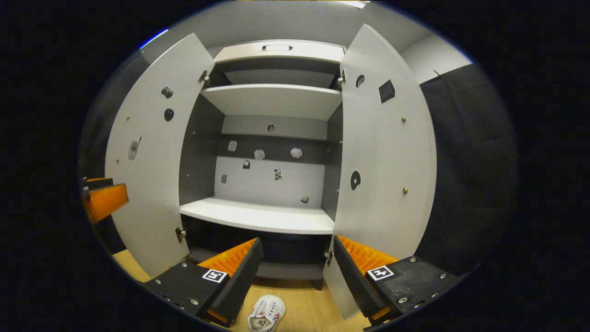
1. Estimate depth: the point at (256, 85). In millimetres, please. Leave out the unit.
387
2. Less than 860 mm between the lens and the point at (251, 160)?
Yes
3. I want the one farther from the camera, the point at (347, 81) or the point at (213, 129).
point at (213, 129)
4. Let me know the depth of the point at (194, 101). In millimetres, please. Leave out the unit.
353
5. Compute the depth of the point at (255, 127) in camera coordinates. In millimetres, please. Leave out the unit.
623
